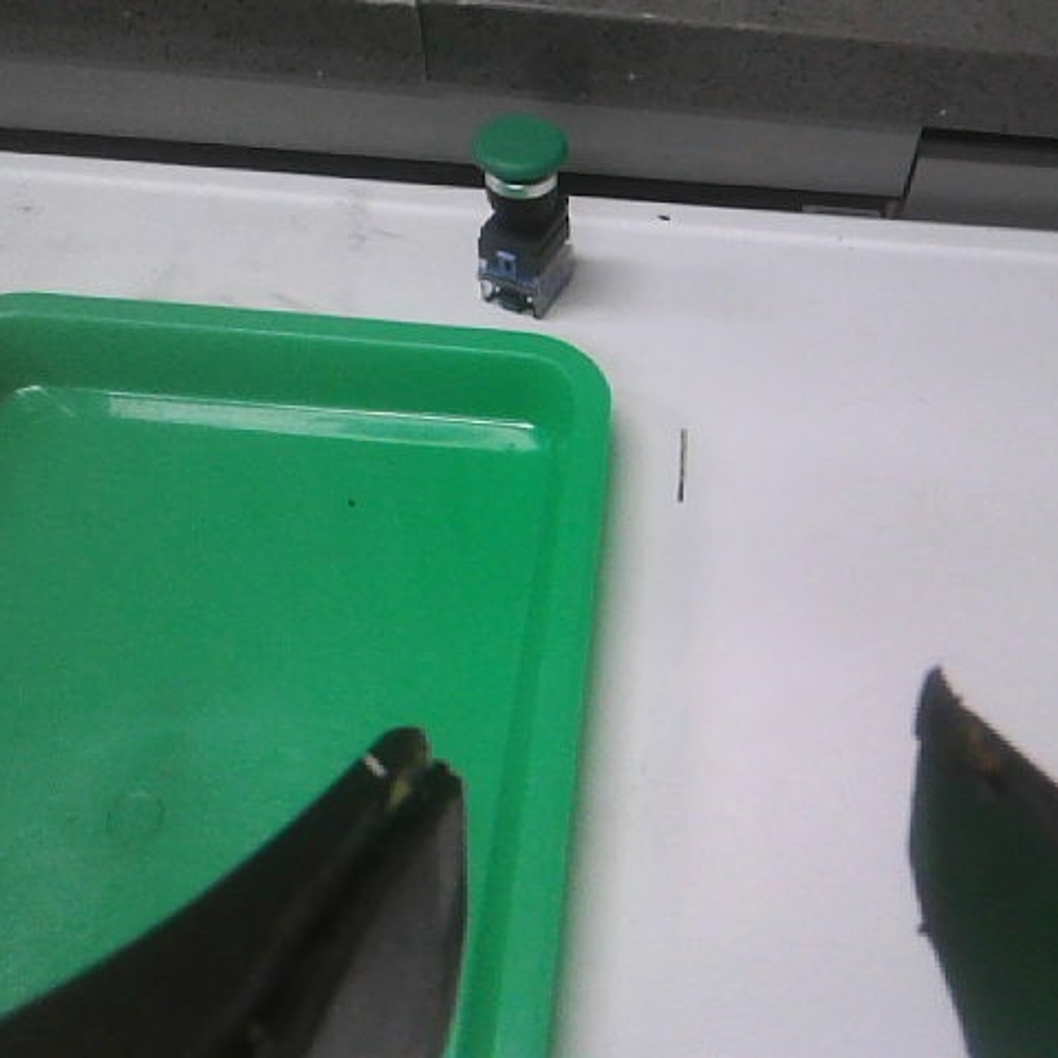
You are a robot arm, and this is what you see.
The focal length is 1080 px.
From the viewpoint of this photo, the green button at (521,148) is 0.425 metres away.
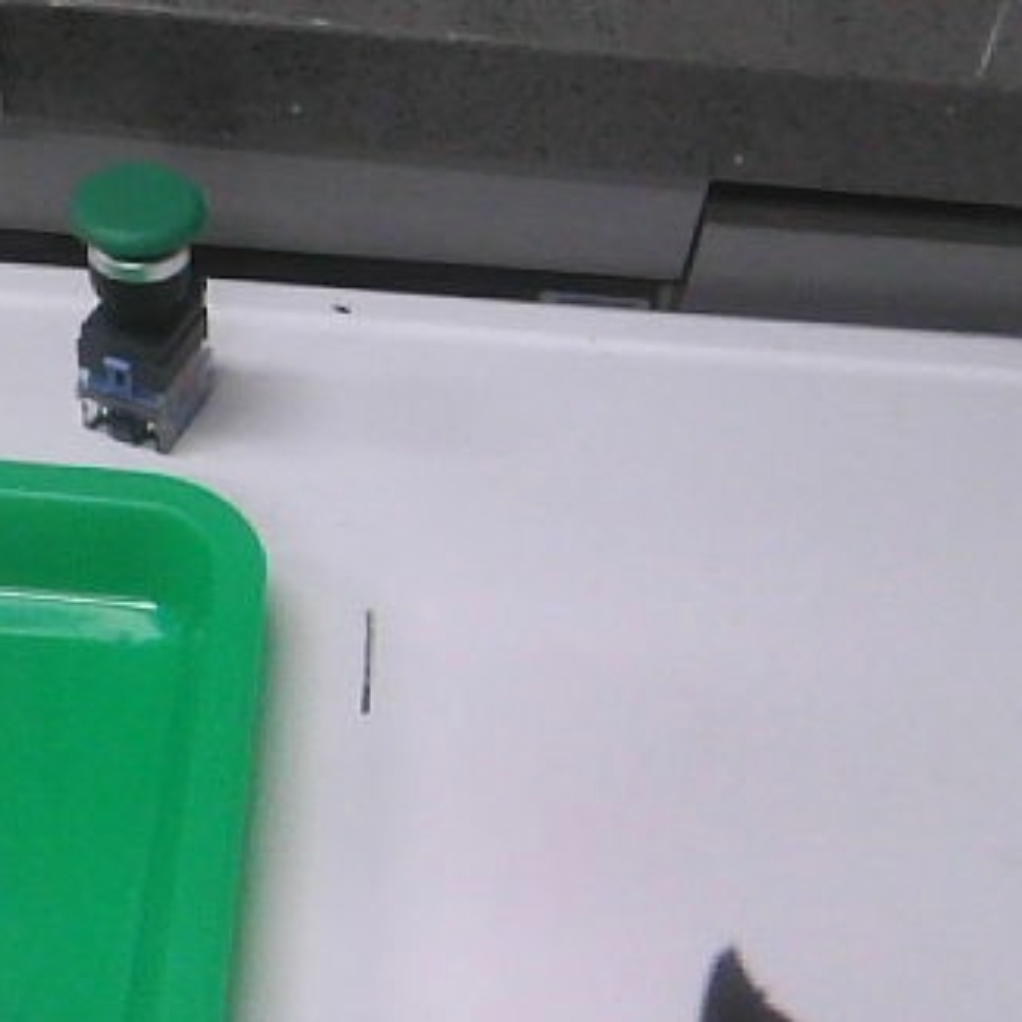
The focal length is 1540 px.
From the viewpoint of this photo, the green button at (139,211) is 0.425 metres away.
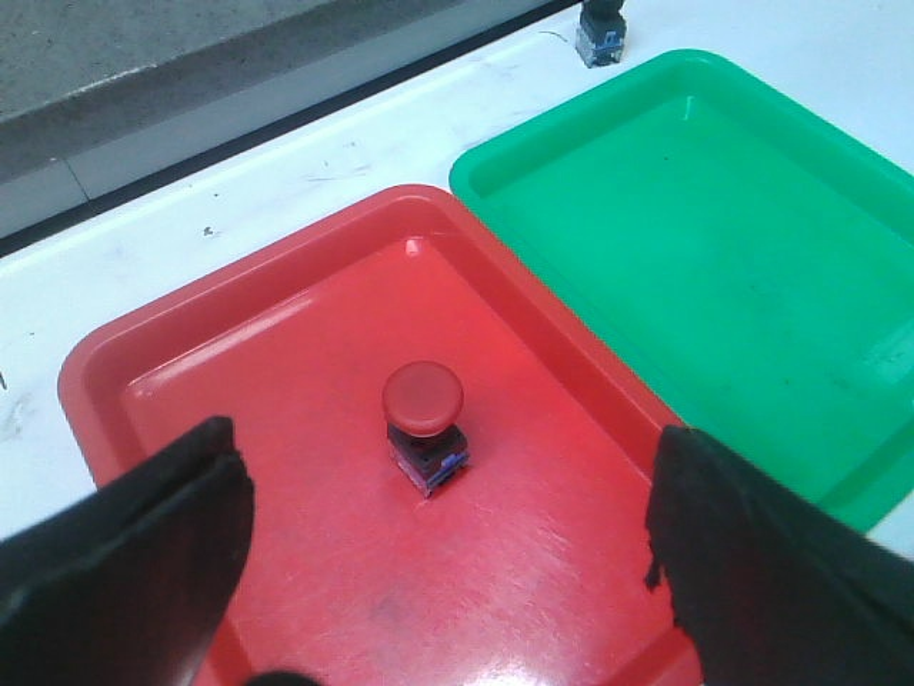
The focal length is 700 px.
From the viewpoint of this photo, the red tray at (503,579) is 0.347 metres away.
